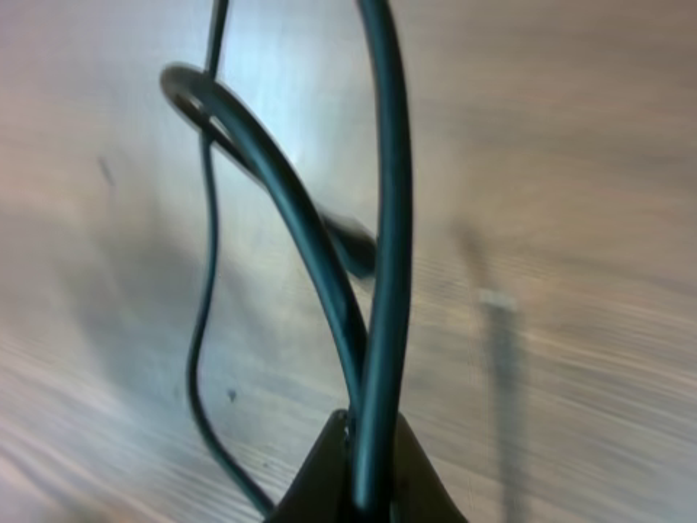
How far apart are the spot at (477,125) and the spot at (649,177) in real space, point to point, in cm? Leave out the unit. 8.4
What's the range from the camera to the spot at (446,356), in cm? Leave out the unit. 26.1
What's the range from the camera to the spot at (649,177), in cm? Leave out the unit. 20.9
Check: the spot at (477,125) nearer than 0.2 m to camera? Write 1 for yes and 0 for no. 0
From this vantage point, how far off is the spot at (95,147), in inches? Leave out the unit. 13.3
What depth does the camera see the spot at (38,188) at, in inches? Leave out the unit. 14.4
